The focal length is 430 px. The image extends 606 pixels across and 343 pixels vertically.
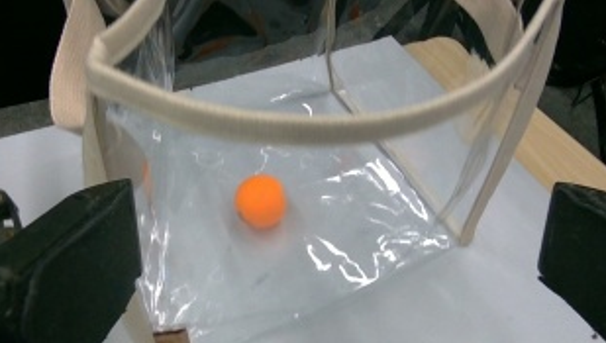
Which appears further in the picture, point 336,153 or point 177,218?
point 336,153

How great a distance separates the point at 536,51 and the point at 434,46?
299 mm

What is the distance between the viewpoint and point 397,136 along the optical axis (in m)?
0.122

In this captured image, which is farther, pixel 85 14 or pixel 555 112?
pixel 555 112

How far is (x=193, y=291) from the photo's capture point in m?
0.303

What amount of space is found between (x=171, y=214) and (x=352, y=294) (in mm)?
155

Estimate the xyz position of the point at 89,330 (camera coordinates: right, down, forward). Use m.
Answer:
(-0.034, 0.026, 0.068)

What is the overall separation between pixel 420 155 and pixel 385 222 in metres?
0.080

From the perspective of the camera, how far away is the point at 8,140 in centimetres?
38.0

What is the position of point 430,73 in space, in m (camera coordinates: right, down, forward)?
(0.142, -0.109, 0.472)

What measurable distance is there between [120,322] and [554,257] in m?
0.278

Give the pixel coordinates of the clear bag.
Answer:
(330, 179)

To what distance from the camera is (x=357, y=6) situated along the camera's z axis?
36.1cm

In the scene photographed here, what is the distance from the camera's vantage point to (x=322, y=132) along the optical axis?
0.114 m

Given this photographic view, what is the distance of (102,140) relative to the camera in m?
0.143

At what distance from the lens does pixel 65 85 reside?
216 mm

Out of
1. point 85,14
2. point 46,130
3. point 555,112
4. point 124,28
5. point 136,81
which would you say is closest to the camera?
point 136,81

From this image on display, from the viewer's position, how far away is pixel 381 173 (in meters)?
0.377
